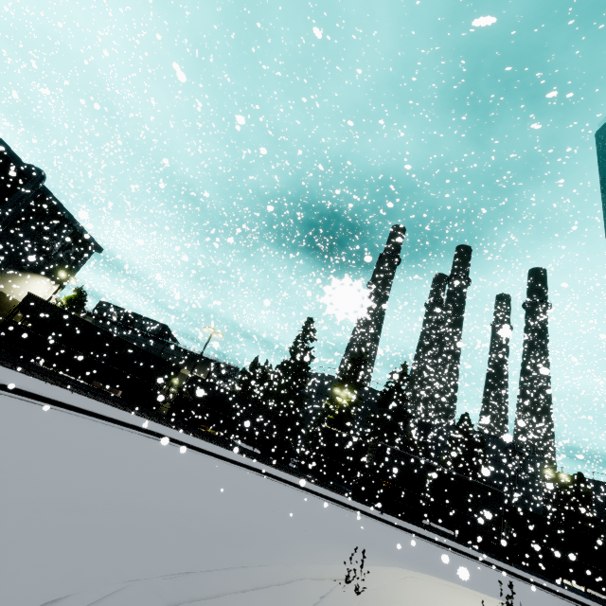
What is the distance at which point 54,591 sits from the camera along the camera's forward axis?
238cm

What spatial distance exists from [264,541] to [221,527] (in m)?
0.94

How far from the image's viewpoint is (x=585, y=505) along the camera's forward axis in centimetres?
3625

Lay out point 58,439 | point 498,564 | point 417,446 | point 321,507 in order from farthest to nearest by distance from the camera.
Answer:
point 417,446 > point 498,564 > point 321,507 > point 58,439

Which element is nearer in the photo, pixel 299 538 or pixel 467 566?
pixel 299 538

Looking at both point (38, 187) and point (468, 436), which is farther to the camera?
point (468, 436)

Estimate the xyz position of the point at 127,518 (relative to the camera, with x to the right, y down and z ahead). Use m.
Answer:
(-2.48, 3.05, 4.29)

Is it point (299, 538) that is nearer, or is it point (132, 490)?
point (132, 490)

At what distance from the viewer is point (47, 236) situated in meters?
34.7

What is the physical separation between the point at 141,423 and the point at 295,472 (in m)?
15.1

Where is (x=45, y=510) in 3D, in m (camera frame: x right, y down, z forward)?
(-3.01, 2.44, 3.55)

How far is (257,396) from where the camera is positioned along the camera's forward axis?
4903cm

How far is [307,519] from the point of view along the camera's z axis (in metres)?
9.89

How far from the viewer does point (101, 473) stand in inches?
226

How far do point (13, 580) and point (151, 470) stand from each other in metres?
5.98

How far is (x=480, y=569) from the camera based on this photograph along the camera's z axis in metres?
15.4

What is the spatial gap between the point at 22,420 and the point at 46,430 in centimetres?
58

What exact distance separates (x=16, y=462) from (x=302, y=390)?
44.7 m

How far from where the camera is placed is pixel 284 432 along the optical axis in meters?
29.8

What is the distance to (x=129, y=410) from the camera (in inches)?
811

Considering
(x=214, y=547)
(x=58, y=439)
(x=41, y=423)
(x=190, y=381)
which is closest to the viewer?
(x=214, y=547)

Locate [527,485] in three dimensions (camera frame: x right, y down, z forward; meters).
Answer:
(30.41, 24.65, 40.97)

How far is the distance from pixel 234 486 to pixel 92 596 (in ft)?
29.1
